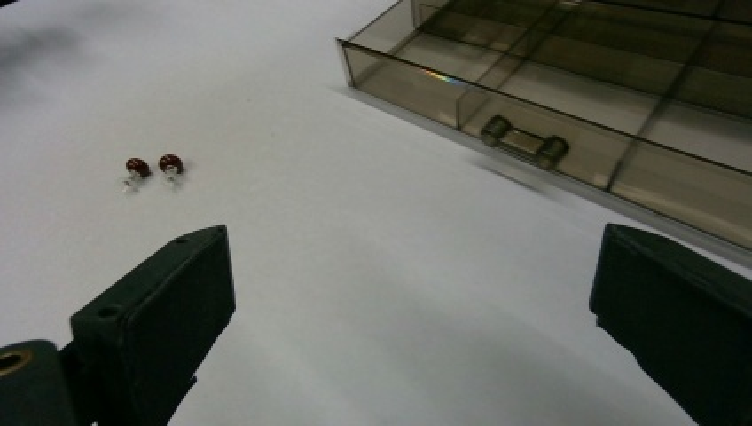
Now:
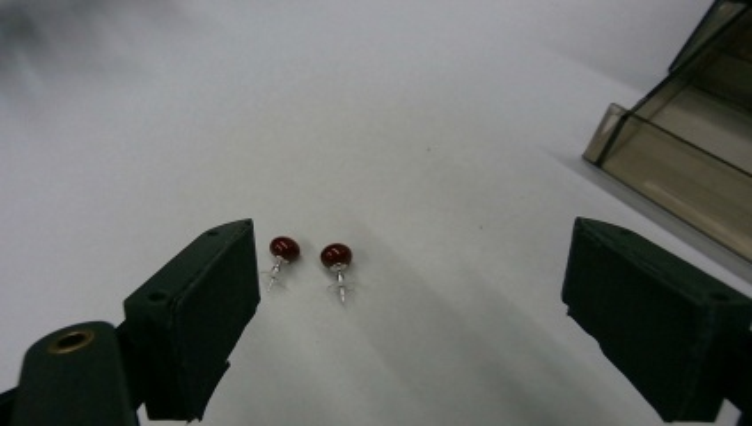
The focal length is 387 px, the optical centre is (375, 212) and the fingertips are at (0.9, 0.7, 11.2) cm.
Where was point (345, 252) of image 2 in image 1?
[175, 159]
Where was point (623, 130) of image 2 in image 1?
[349, 55]
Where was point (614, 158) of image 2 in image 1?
[368, 81]
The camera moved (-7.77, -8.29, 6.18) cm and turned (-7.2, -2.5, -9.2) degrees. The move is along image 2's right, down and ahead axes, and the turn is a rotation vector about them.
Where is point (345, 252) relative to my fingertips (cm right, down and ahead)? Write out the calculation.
In image 1: (175, 159)
Lens distortion: small
Corrected for the turn = (175, 159) rotated by (7.2, 2.5, 9.2) degrees = (205, 80)
Parallax in y = 80 − 252 = -172 px
Pixels from centre = 80 − 212 = -132 px
Depth = (focal length × move down − pixels from centre × move ahead) / parallax = (387 × (-8.29) − (-132) × 6.18) / (-172) = (-3208.23 − (-815.76)) / (-172) = -2392.47 / (-172) = 13.9 cm
Right of the camera = (x − centre x) × depth / focal length = (345 − 375) × 13.9 / 387 = -1.1 cm
Down from the camera = (y − centre y) × depth / focal length = (252 − 212) × 13.9 / 387 = 1.4 cm
Offset = (right, down, depth) − fingertips = (-1.1, 1.4, 13.9) − (0.9, 0.7, 11.2) = (-2.0, 0.7, 2.7) cm
Would the fingertips close on that exact spot? no
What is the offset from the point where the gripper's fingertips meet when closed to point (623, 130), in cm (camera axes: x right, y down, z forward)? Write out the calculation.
In image 1: (349, 55)
Lens distortion: small
Corrected for the turn = (349, 55) rotated by (7.2, 2.5, 9.2) degrees = (396, -6)
Parallax in x = 396 − 623 = -227 px
Pixels from centre = 396 − 375 = 21 px
Depth = (focal length × move right − pixels from centre × move ahead) / parallax = (387 × (-7.77) − 21 × 6.18) / (-227) = (-3006.99 − 129.78) / (-227) = -3136.77 / (-227) = 13.8 cm
Right of the camera = (x − centre x) × depth / focal length = (623 − 375) × 13.8 / 387 = 8.8 cm
Down from the camera = (y − centre y) × depth / focal length = (130 − 212) × 13.8 / 387 = -2.9 cm
Offset = (right, down, depth) − fingertips = (8.8, -2.9, 13.8) − (0.9, 0.7, 11.2) = (7.9, -3.6, 2.6) cm
Would the fingertips close on that exact spot? no
